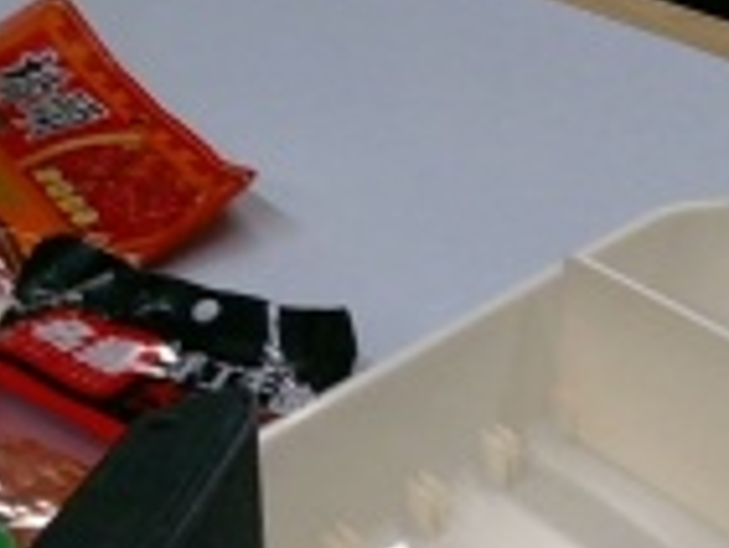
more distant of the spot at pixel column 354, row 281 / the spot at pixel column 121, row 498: spot at pixel column 354, row 281
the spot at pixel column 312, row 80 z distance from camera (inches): 19.4
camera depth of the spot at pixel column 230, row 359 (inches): 12.7
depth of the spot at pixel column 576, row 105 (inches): 18.2
